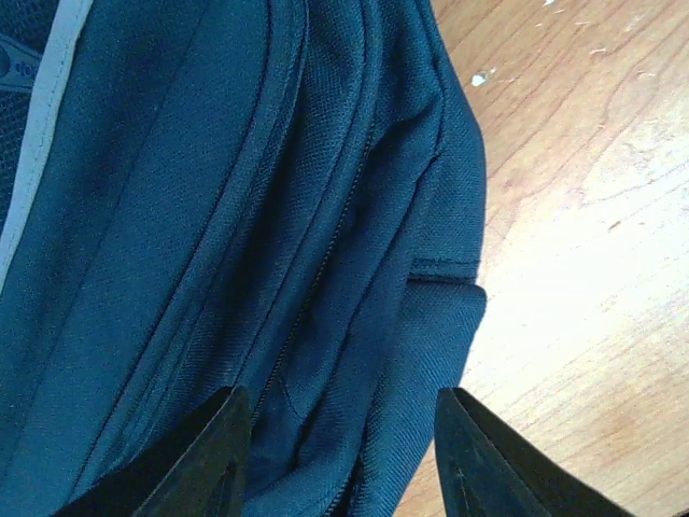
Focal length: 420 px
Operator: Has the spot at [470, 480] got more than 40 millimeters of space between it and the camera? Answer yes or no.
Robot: yes
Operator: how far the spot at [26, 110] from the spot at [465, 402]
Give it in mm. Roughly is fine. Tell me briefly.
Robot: Approximately 124 millimeters.
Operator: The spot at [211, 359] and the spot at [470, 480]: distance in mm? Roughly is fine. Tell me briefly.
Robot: I get 81 millimeters.
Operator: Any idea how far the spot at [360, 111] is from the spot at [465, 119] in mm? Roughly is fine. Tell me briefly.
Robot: About 35 millimeters.
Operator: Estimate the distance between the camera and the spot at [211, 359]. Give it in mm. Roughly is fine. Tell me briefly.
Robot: Roughly 124 millimeters from the viewpoint.
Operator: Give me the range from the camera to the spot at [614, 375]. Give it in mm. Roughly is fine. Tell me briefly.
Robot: I'd say 163 millimeters.
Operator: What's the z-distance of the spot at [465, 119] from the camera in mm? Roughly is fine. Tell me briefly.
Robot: Depth: 125 millimeters.
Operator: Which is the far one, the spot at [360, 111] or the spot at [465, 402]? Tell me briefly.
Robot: The spot at [360, 111] is further away.
